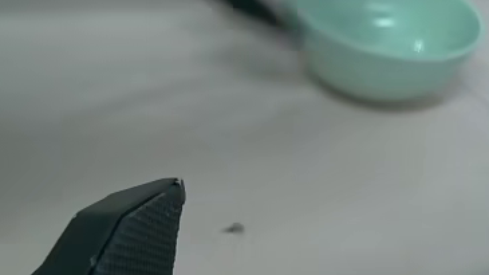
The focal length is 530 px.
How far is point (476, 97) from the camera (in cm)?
36.9
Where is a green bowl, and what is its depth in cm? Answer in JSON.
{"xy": [389, 32], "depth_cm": 39.8}
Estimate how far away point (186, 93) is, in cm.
31.1
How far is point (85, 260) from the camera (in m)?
0.066
